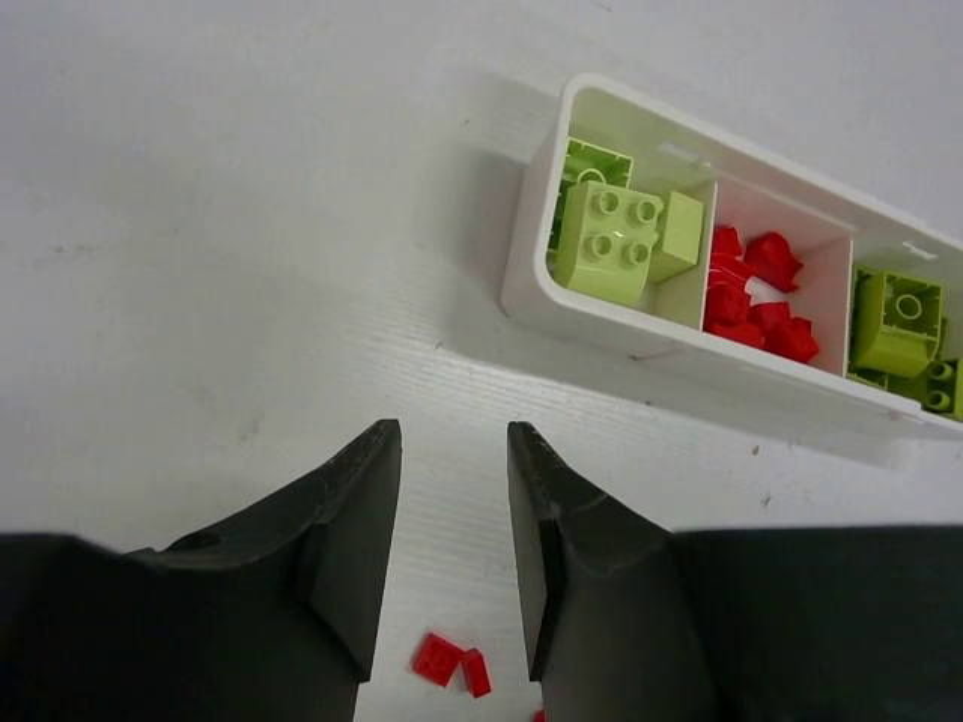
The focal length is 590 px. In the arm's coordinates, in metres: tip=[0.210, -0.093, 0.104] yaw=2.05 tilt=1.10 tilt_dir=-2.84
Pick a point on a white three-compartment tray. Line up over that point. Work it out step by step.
White three-compartment tray: at (757, 191)
Going straight down, the gripper lands at: (390, 451)
Offset right in the image ≈ 0.162 m
Offset up in the image ≈ 0.121 m
Image right, in the arm's axes = (cos(yaw), sin(yaw)) = (cos(2.05), sin(2.05)) = (-0.461, 0.887)
Image up, in the arm's axes = (-sin(yaw), cos(yaw)) = (-0.887, -0.461)
Move = offset right * image right + offset up * image up = 0.162 * (-0.461, 0.887) + 0.121 * (-0.887, -0.461) = (-0.182, 0.088) m
Target = tip + move = (0.210, -0.093) + (-0.182, 0.088) = (0.028, -0.005) m
Distance to move = sqrt((-0.182)^2 + 0.088^2) = 0.202 m
Already lined up (within 0.02 m)? 0.202 >= 0.02, so no
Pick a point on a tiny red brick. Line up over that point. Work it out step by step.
Tiny red brick: at (437, 662)
Going straight down, the gripper lands at: (390, 451)
Offset right in the image ≈ 0.021 m
Offset up in the image ≈ -0.084 m
Image right, in the arm's axes = (cos(yaw), sin(yaw)) = (cos(2.05), sin(2.05)) = (-0.461, 0.887)
Image up, in the arm's axes = (-sin(yaw), cos(yaw)) = (-0.887, -0.461)
Move = offset right * image right + offset up * image up = 0.021 * (-0.461, 0.887) + (-0.084) * (-0.887, -0.461) = (0.065, 0.057) m
Target = tip + move = (0.210, -0.093) + (0.065, 0.057) = (0.275, -0.036) m
Distance to move = sqrt(0.065^2 + 0.057^2) = 0.086 m
Already lined up (within 0.02 m)? 0.086 >= 0.02, so no
